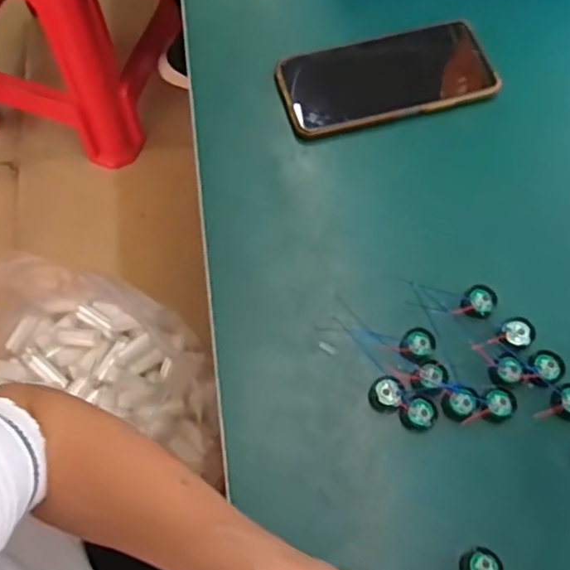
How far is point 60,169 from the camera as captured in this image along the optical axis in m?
1.271

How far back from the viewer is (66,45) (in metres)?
1.028

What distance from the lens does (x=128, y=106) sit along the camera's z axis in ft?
3.913

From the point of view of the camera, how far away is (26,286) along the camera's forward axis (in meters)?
0.647

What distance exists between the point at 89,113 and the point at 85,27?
0.579 ft

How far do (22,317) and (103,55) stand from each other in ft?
1.736

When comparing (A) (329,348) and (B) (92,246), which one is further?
(B) (92,246)

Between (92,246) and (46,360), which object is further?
(92,246)

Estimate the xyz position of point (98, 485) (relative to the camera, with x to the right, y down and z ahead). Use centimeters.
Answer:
(-9.9, 10.6, 33.8)

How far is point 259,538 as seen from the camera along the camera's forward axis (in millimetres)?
310

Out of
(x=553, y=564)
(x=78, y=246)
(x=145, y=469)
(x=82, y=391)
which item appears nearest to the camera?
(x=145, y=469)

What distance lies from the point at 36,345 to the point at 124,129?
1.944 feet

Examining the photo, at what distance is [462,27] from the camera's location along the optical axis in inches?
20.64

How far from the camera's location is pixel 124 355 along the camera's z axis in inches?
29.30

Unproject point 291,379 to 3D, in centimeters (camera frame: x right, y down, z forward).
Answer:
(0.3, 6.3, 44.2)

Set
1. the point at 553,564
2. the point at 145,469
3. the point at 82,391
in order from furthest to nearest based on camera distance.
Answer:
the point at 82,391, the point at 553,564, the point at 145,469

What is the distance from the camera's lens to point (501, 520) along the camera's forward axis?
1.383 ft

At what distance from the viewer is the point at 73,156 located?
1289 mm

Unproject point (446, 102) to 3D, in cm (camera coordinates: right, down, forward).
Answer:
(12.3, -14.2, 50.4)

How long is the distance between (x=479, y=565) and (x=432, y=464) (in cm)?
6.1

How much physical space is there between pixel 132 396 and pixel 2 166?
772 mm

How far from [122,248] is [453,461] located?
93.6cm

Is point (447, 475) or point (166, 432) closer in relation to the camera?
point (447, 475)
